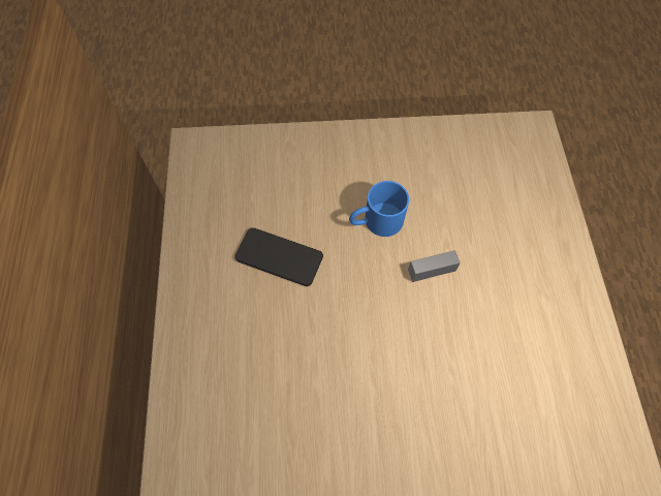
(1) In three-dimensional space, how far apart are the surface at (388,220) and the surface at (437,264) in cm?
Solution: 11.6 cm
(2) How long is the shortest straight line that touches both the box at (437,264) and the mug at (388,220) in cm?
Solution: 7.5 cm
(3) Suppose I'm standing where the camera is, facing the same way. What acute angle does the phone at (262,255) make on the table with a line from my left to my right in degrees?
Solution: 21°
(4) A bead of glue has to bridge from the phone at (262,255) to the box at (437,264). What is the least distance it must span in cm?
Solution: 16.0 cm
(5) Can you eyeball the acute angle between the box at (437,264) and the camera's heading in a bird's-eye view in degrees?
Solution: 75°
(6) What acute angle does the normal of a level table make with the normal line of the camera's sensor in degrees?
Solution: 26°
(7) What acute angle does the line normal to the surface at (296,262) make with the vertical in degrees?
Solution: 0°
